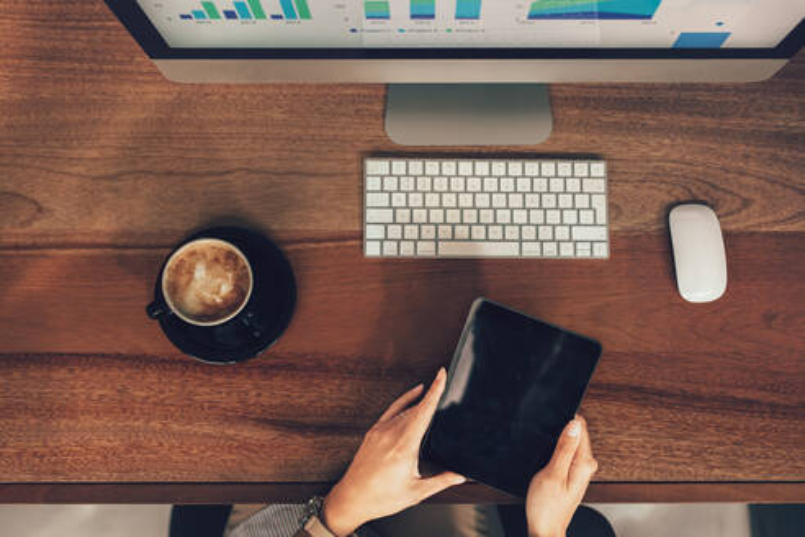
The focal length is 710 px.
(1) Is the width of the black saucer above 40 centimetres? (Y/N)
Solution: N
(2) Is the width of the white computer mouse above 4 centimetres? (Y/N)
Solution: Y
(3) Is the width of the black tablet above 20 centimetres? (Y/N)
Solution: N
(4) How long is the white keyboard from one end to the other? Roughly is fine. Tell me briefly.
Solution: Roughly 28 centimetres at its longest.
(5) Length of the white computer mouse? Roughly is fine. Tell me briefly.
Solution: Somewhere around 11 centimetres.
